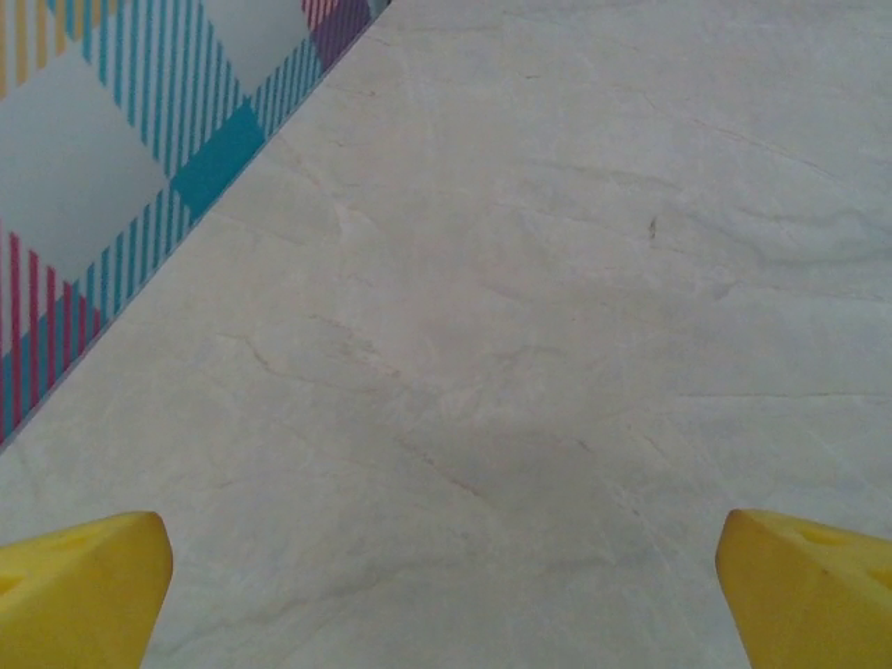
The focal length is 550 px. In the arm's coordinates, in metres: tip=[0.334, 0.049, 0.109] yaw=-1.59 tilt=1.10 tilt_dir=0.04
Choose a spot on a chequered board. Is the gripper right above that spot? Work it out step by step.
Chequered board: pixel (137, 103)
Going straight down, the gripper lands at: (476, 628)
Error right in the picture ≈ -0.175 m
Error up in the picture ≈ 0.261 m
Picture right, in the arm's axes = (cos(yaw), sin(yaw)) = (cos(-1.59), sin(-1.59)) = (-0.019, -1.000)
Picture up, in the arm's axes = (-sin(yaw), cos(yaw)) = (1.000, -0.019)
Move = error right × picture right + error up × picture up = -0.175 × (-0.019, -1.000) + 0.261 × (1.000, -0.019) = (0.264, 0.170) m
Target = tip + move = (0.334, 0.049) + (0.264, 0.170) = (0.598, 0.219) m
Distance to move = √(0.264² + 0.170²) = 0.314 m
Lined up (within 0.02 m)? 0.314 ≥ 0.02, so no
